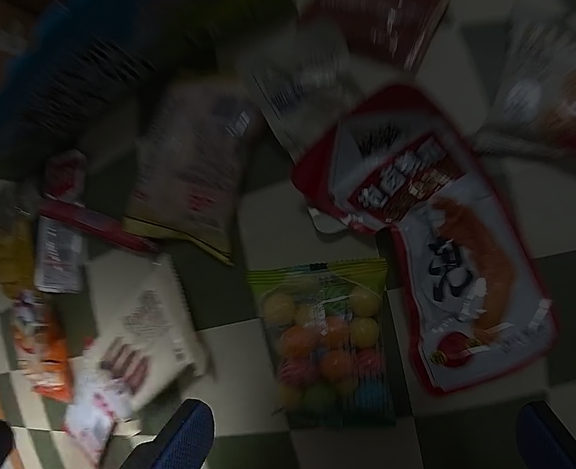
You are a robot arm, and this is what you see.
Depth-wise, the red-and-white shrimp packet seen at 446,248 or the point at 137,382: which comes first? the red-and-white shrimp packet seen at 446,248
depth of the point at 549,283 13.3 centimetres
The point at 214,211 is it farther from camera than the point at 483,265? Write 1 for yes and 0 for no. 1
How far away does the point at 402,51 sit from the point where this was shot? 16.7 centimetres
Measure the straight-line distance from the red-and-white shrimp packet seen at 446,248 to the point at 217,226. 11.3 centimetres
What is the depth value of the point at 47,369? 25.7 centimetres
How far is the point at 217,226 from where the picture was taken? 19.5 centimetres
